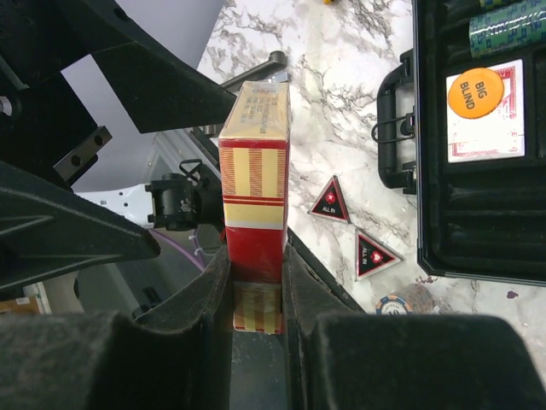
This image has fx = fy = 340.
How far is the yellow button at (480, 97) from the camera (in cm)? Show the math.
Actual span ≈ 4.8 cm
Endpoints: (459, 76), (493, 110)
Apparent span = √((493 - 459)² + (110 - 76)²) = 48 px
Distance from the camera = focal length × actual span / apparent span = 340 × 4.8 / 48 = 34.0 cm
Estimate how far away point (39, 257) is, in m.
0.131
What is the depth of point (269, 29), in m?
0.553
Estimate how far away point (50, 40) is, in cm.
16.2
